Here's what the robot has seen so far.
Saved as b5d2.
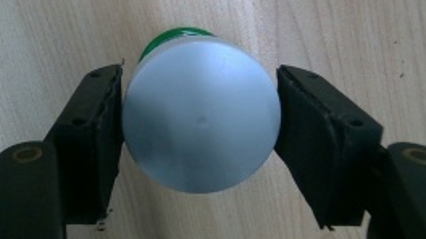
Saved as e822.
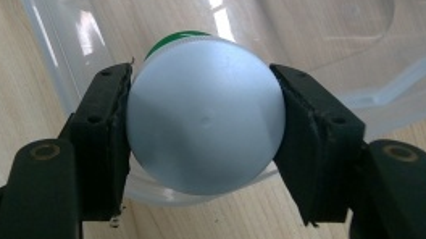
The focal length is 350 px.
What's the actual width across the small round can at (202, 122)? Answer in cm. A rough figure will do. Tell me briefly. 4 centimeters wide.
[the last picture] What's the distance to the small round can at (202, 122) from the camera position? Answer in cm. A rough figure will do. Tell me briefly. Maybe 8 centimeters.
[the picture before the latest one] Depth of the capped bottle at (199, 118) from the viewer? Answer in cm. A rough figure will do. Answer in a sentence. I'd estimate 8 centimeters.
